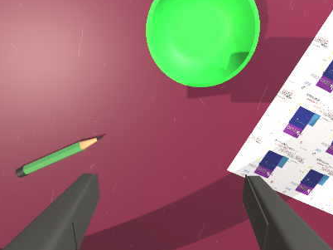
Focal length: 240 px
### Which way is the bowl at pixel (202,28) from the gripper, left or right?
right

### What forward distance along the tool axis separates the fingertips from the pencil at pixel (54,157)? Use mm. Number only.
93

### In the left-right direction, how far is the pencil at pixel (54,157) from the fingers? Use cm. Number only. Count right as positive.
-10.9

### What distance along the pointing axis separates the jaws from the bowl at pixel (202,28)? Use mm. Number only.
99

